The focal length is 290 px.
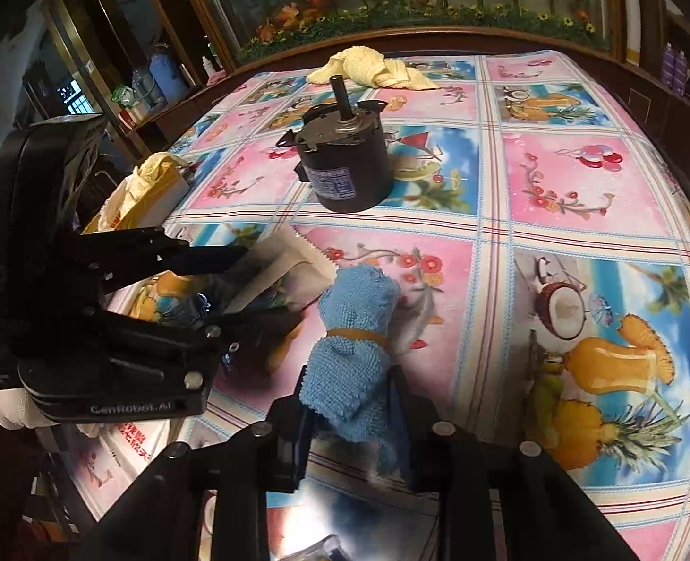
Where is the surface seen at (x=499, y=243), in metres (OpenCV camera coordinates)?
(0.089, -0.022, 0.150)

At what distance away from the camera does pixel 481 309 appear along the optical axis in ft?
0.434

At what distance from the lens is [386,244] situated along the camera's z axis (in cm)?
17.2

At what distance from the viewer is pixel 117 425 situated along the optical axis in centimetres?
13.5

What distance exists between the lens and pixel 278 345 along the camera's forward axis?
15.2 cm

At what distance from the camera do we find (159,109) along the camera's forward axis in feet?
4.211

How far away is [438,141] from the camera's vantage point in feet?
0.734

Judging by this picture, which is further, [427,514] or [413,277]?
[413,277]

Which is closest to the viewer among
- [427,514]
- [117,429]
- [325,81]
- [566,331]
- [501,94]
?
[427,514]

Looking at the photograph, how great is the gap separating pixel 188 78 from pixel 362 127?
5.751ft

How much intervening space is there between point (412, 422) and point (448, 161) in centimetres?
19.5

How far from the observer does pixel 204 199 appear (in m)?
0.275

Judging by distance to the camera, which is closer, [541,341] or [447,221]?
[541,341]

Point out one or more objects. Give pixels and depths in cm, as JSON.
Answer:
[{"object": "white printed bag", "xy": [134, 451], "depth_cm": 12.3}, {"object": "gold-edged box", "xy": [143, 196], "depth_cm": 24.8}, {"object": "rolled blue towel", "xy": [348, 374], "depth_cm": 9.5}]

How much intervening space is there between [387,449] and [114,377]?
4.42 inches

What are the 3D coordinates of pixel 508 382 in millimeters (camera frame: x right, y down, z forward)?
(73, 44, 108)

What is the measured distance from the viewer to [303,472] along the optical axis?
2.61 inches

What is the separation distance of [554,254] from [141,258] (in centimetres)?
23.5
